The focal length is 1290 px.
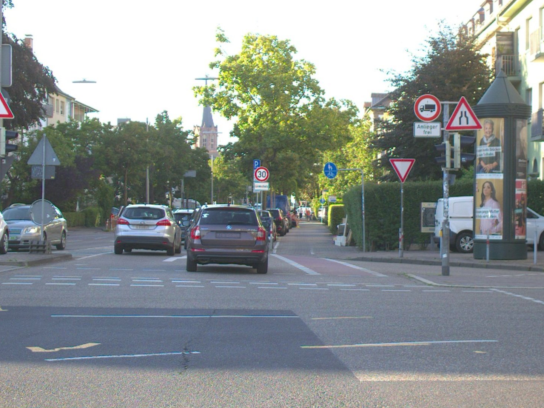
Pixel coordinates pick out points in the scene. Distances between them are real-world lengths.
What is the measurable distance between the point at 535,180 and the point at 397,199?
4.95 m

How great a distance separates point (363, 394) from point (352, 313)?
6809 millimetres

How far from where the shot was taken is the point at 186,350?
39.9 feet

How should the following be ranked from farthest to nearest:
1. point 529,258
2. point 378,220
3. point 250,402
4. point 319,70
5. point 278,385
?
point 319,70 > point 378,220 > point 529,258 > point 278,385 > point 250,402

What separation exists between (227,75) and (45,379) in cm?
5726

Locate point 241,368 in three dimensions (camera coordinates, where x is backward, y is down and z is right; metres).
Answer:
(-10.82, 1.37, -0.25)

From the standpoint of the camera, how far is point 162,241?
121ft

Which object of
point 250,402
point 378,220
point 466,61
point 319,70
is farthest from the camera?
point 319,70

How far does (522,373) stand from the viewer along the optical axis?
10.5 metres

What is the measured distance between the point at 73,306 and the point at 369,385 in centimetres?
775

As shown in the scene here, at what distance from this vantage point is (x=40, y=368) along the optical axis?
10.7 metres

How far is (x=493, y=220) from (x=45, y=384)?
2834 cm

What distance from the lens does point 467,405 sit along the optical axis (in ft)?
29.1

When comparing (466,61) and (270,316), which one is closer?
(270,316)

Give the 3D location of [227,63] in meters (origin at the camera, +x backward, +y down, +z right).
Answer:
(-65.06, -7.03, -2.22)

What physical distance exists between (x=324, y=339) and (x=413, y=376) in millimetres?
2763

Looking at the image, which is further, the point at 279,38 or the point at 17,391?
the point at 279,38

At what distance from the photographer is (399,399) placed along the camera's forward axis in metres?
9.13

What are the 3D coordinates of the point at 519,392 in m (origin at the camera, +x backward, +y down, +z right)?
(-9.52, 1.38, 1.82)

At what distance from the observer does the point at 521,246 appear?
36587 millimetres

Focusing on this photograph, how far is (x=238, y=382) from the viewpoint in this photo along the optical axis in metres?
9.96

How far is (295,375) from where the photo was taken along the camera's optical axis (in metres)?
10.3

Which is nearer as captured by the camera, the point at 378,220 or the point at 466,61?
the point at 378,220
